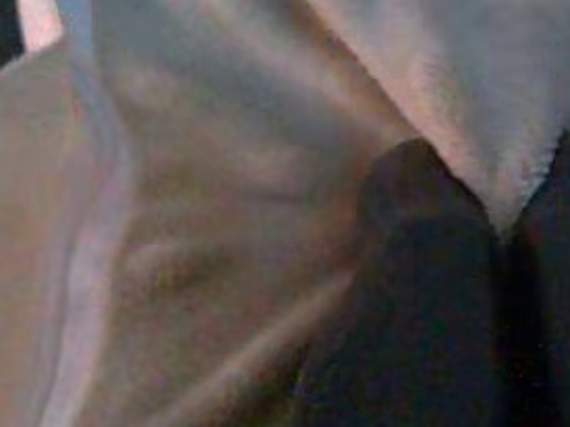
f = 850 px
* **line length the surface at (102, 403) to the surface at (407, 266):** 3.0cm
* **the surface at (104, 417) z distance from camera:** 7.9cm
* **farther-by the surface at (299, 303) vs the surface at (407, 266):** 2.3cm
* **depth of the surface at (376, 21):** 9.8cm
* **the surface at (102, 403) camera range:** 8.0cm
